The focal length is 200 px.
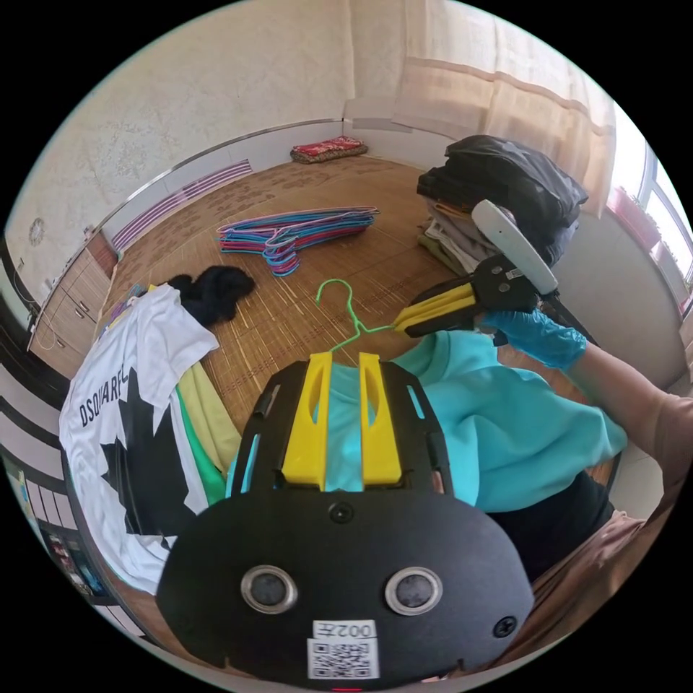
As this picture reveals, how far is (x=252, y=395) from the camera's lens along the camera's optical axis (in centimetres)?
33.7

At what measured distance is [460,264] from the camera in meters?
0.455

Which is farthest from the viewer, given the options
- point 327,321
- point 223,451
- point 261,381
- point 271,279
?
point 271,279

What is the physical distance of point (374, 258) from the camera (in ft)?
1.701

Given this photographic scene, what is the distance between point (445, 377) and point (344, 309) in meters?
0.243

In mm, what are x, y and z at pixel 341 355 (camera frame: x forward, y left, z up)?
(369, 14, -6)

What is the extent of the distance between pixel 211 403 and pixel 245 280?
29.7 centimetres

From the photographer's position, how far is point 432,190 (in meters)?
0.375

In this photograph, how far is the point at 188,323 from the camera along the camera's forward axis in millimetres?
374

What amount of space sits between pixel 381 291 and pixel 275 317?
0.246 meters

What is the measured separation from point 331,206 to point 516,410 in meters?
0.916

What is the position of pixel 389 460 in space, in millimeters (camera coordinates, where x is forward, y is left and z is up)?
(65, -14, -38)

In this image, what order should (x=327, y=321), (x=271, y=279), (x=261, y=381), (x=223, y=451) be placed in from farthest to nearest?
(x=271, y=279) > (x=327, y=321) > (x=261, y=381) > (x=223, y=451)

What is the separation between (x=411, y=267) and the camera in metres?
0.498

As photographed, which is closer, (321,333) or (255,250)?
(321,333)

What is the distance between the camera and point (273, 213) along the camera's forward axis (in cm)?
73.4

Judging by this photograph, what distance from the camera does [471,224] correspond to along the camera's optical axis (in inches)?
14.16

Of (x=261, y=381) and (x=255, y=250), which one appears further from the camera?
(x=255, y=250)

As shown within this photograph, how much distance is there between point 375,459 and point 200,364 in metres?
0.421

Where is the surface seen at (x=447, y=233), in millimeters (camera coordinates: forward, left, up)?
(455, -264, 317)

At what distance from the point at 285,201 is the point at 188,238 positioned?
524 mm

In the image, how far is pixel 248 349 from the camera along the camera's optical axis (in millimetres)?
387

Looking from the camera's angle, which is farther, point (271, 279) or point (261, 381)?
point (271, 279)
